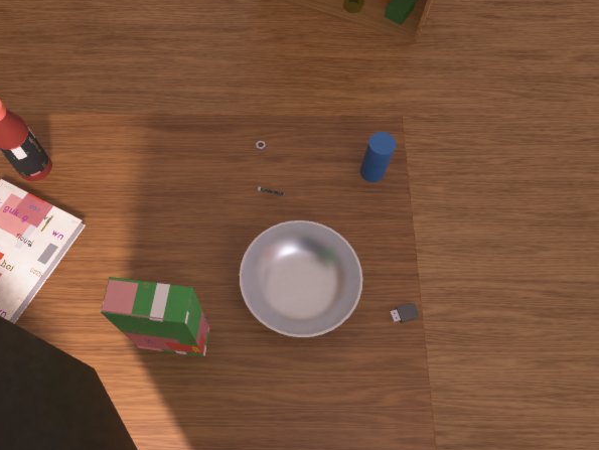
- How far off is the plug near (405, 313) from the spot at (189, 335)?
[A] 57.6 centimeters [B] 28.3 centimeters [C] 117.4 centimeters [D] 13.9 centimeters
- B
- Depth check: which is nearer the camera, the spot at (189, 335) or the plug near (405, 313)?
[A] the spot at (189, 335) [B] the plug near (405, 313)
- A
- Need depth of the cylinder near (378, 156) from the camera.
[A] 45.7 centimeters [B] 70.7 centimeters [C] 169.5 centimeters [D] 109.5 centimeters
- B
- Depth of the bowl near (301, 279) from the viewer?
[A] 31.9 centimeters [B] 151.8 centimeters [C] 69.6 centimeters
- C
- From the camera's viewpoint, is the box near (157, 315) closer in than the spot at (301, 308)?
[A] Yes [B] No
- A
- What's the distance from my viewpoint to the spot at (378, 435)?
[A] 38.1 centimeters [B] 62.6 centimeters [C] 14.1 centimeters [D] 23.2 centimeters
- B
